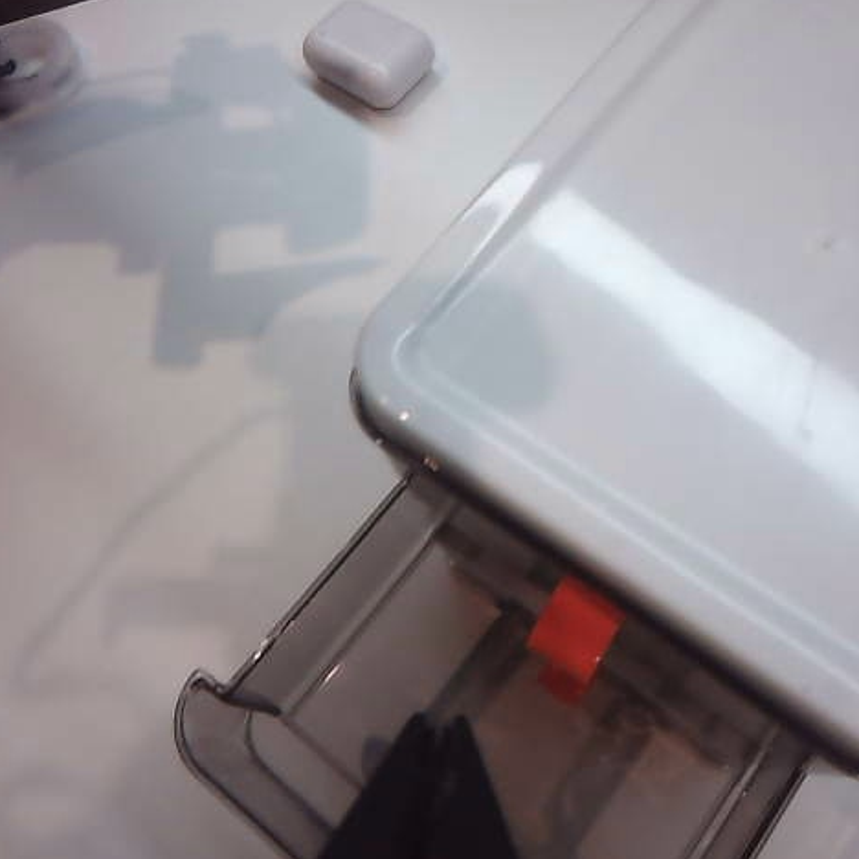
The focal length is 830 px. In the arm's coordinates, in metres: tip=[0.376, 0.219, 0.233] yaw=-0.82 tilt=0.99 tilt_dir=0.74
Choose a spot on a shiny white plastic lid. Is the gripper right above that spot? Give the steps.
Shiny white plastic lid: at (755, 338)
Spot straight below the gripper: (462, 774)
Error right in the picture: about 0.056 m
Error up in the picture: about 0.083 m
Picture right, in the arm's axes = (cos(yaw), sin(yaw)) = (cos(-0.82), sin(-0.82)) = (0.682, -0.731)
Picture up, in the arm's axes = (-sin(yaw), cos(yaw)) = (0.731, 0.682)
Move = error right * picture right + error up * picture up = 0.056 * (0.682, -0.731) + 0.083 * (0.731, 0.682) = (0.099, 0.016) m
Target = tip + move = (0.376, 0.219) + (0.099, 0.016) = (0.475, 0.235) m
Length of the move = sqrt(0.099^2 + 0.016^2) = 0.100 m
Lined up (within 0.02 m)? 0.100 >= 0.02, so no
